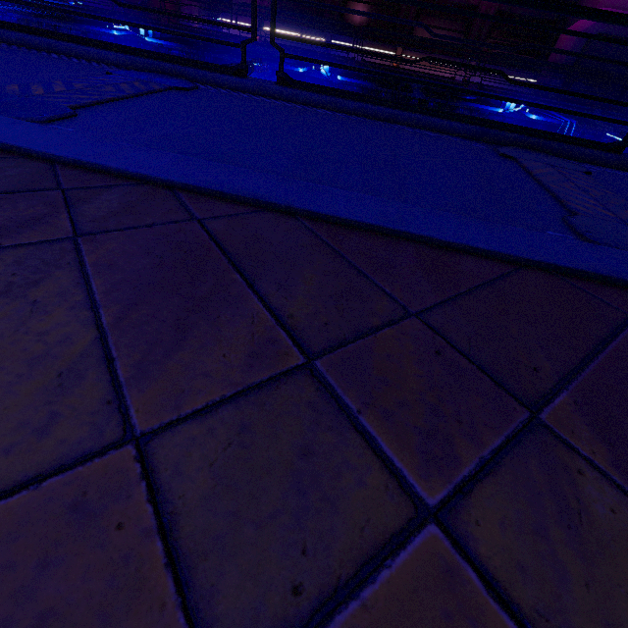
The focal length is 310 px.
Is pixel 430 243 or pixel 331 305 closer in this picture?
pixel 331 305

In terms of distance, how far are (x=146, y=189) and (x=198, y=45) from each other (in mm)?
14946

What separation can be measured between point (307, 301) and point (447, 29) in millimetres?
29624

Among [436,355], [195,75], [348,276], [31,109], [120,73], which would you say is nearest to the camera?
[436,355]

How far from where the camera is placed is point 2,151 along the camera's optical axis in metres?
1.59

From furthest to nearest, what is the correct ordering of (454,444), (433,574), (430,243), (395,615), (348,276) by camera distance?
(430,243), (348,276), (454,444), (433,574), (395,615)

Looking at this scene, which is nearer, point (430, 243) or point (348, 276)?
point (348, 276)

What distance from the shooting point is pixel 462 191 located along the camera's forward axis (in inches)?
100

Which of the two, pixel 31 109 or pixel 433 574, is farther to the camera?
pixel 31 109

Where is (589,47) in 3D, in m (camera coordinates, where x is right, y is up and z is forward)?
(13.39, 12.97, 15.28)

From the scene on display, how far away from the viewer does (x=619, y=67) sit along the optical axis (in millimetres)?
15523

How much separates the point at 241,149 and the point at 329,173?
29.3 inches

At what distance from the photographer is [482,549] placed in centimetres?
60

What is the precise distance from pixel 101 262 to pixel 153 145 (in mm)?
1682

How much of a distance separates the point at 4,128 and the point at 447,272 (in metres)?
2.46

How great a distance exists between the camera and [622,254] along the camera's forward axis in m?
1.67

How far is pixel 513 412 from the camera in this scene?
33.3 inches

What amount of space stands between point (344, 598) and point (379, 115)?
5.07 metres

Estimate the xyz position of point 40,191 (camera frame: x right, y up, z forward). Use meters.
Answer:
(-1.17, 0.52, 1.35)

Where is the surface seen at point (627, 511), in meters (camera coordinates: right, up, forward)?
(0.69, -0.43, 0.69)

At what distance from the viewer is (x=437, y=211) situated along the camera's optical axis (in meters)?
1.74

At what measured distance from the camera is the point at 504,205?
8.00 ft

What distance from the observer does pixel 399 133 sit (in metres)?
3.88
